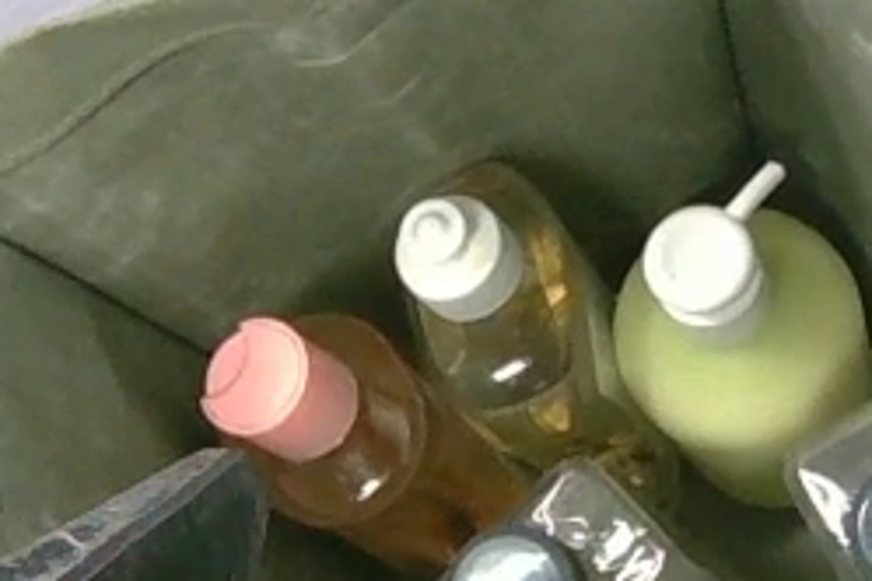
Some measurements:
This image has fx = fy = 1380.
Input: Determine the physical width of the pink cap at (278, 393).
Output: Approximately 38 mm.
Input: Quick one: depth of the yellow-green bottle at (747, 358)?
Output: Approximately 393 mm.
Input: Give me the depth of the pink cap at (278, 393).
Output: Approximately 346 mm.
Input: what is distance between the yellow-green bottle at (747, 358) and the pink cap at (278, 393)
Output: Approximately 131 mm.
